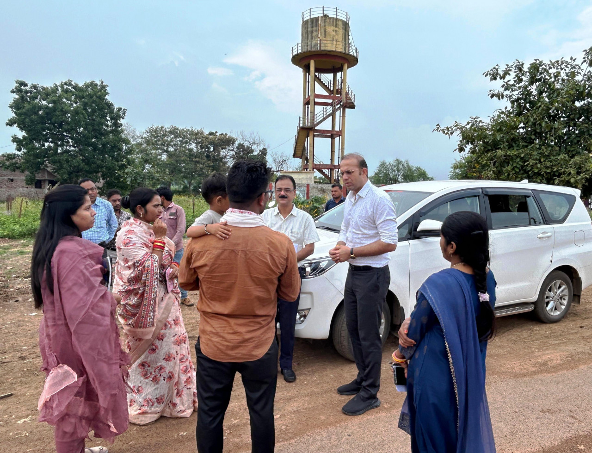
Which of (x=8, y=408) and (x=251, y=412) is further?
(x=8, y=408)

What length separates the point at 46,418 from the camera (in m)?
2.26

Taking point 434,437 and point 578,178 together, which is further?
point 578,178

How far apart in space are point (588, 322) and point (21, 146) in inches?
1439

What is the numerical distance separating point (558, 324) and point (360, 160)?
4310mm

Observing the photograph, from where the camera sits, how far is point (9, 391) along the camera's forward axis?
370 centimetres

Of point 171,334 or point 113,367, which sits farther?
point 171,334

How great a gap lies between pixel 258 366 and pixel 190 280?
597 millimetres

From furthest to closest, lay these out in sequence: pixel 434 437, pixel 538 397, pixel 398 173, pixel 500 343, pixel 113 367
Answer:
pixel 398 173 > pixel 500 343 > pixel 538 397 > pixel 113 367 > pixel 434 437

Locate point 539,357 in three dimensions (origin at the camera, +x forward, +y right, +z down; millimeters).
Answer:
(4551, 2698, 1452)

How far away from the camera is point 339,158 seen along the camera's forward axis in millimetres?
30188

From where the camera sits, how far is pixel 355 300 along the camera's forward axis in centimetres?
349

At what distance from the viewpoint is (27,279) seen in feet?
25.7

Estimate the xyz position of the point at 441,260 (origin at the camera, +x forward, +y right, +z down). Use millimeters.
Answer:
(4633, 1643, 385)

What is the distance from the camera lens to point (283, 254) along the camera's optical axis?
2146 millimetres

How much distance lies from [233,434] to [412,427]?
1.53 m

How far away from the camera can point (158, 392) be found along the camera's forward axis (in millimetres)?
3262

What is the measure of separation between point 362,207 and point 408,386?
1612 mm

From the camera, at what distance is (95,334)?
7.52ft

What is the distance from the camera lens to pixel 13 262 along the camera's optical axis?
927cm

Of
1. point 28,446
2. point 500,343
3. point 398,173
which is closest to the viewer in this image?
point 28,446

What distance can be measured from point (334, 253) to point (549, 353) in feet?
10.4

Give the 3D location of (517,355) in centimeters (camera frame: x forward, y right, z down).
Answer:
(462, 249, 145)
